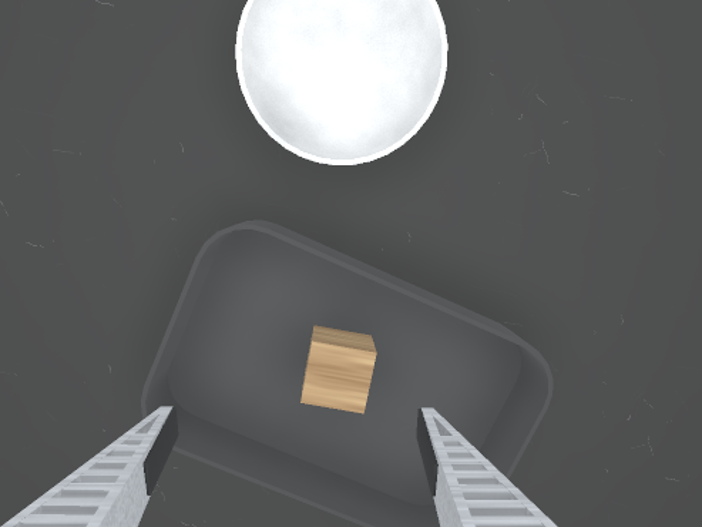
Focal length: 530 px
Input: How far from the tray located at (x=319, y=452) is pixel (x=658, y=388) (m)?
Output: About 0.239 meters
Input: Tell me: pixel (x=658, y=388) or the block located at (x=339, y=369), which is nearer the camera?
Output: The block located at (x=339, y=369)
Input: please estimate depth for the bowl located at (x=341, y=53)
(Unit: m)
Output: About 0.327 meters
Input: How far away does the tray located at (x=319, y=452) sit from the point where this was shot (m)?
Output: About 0.361 meters
